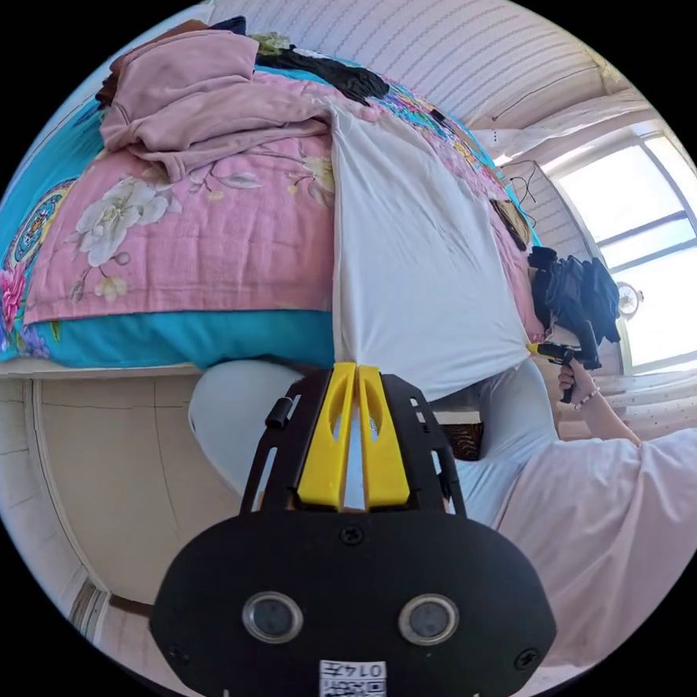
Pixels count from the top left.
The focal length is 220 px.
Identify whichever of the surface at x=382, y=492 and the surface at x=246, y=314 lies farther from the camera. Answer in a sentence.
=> Measured from the camera, the farther of the surface at x=382, y=492 and the surface at x=246, y=314 is the surface at x=246, y=314.
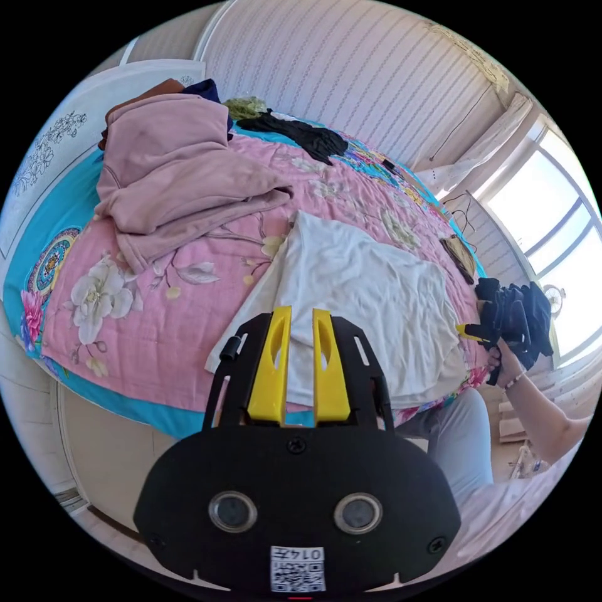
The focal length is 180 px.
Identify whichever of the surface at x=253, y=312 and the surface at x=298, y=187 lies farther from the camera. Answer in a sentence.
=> Measured from the camera, the farther of the surface at x=253, y=312 and the surface at x=298, y=187 is the surface at x=298, y=187.
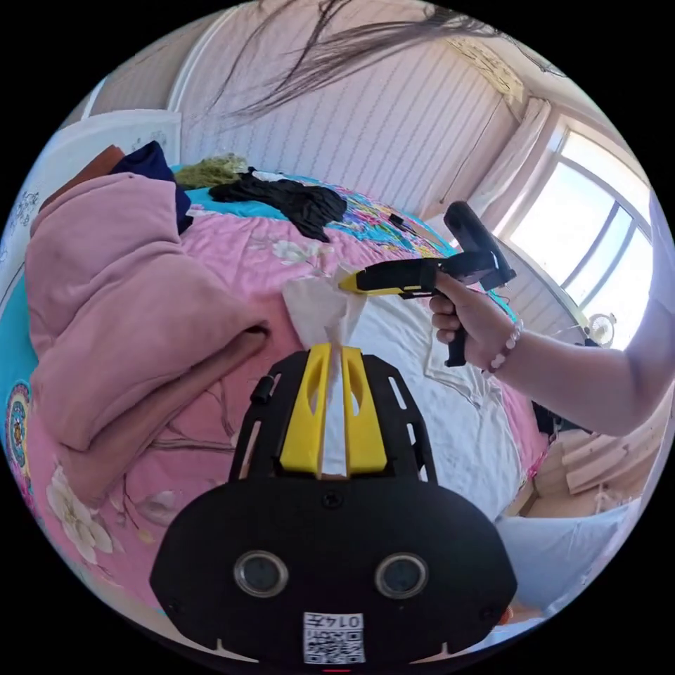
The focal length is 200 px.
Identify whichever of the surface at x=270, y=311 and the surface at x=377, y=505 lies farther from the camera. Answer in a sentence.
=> Measured from the camera, the farther of the surface at x=270, y=311 and the surface at x=377, y=505 is the surface at x=270, y=311.
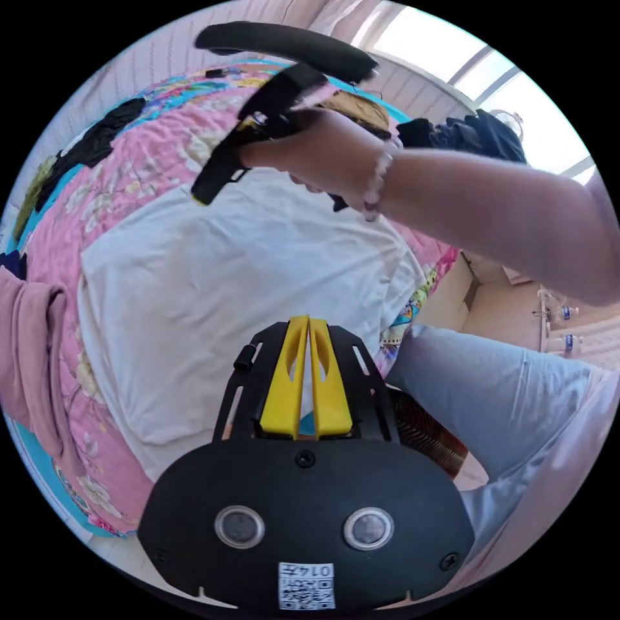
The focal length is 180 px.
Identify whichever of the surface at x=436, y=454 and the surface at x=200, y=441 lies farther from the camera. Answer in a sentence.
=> Measured from the camera, the farther of the surface at x=436, y=454 and the surface at x=200, y=441 is the surface at x=436, y=454.
